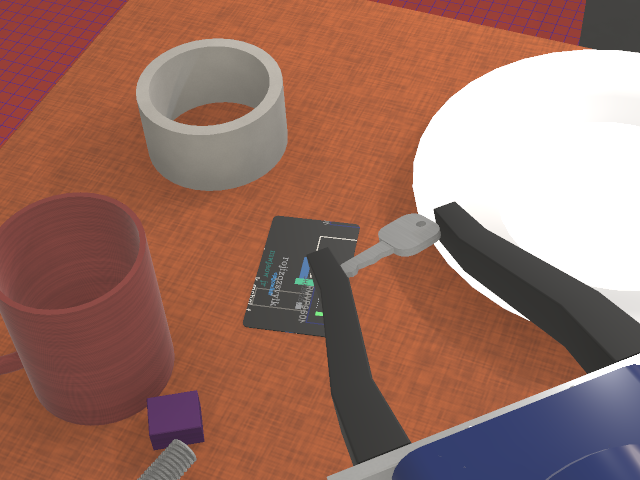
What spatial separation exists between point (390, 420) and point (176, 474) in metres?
0.236

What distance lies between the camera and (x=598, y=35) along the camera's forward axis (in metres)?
1.869

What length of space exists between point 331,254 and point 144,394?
0.673ft

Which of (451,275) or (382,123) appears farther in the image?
(382,123)

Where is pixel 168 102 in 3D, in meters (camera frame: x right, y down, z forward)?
(-0.100, -0.091, 0.723)

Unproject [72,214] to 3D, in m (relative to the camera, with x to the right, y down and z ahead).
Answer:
(-0.128, -0.013, 0.568)

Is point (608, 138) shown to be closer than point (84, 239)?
No

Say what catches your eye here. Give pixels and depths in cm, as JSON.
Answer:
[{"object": "card", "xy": [290, 277], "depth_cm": 64.0}, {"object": "key", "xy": [397, 241], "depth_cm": 42.3}]

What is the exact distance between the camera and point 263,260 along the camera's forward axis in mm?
650

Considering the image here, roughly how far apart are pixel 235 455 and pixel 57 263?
14.1 centimetres

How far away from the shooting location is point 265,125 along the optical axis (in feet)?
2.205

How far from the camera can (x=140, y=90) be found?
26.96 inches

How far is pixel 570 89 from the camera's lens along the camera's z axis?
0.720 m

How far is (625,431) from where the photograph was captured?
0.995ft

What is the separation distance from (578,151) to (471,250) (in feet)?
1.043

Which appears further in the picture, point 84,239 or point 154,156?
point 154,156

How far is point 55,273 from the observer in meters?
0.593

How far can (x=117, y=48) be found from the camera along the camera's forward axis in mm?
791
